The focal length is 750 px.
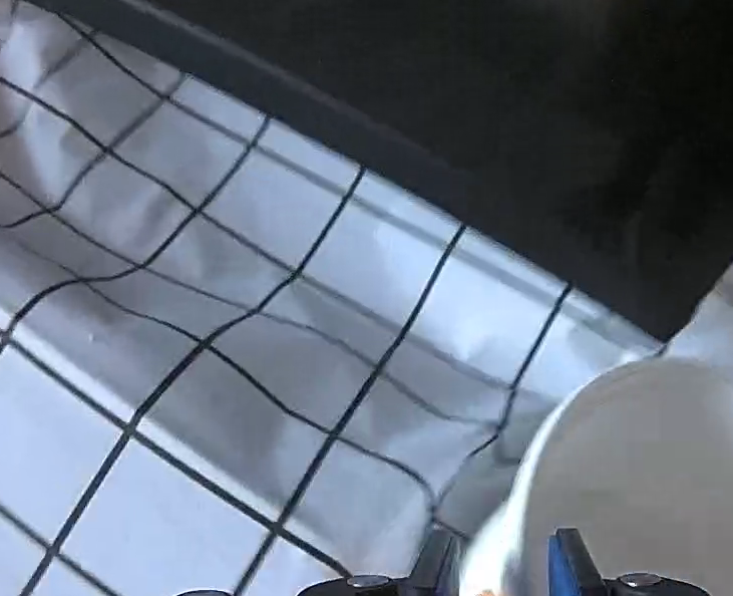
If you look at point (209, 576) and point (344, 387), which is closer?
point (209, 576)

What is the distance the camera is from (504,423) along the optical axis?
251 millimetres

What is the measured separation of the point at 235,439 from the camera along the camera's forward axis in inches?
7.36

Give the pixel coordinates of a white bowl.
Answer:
(700, 487)

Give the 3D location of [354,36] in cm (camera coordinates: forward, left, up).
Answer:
(19.6, 0.5, 7.1)

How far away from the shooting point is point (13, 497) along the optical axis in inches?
6.62

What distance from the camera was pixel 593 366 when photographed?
0.886 ft

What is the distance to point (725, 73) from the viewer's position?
158 millimetres

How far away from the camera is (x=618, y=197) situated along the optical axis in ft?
0.620

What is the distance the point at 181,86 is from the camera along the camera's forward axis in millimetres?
303

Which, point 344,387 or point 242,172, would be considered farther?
point 242,172

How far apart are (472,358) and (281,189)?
0.098m

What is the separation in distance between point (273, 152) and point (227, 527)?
6.51 inches

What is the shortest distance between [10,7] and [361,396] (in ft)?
0.775

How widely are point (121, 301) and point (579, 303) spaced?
16.6 centimetres

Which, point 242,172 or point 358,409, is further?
point 242,172

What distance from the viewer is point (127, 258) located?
0.228 m

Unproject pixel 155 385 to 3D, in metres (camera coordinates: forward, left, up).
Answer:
(0.189, 0.055, -0.022)
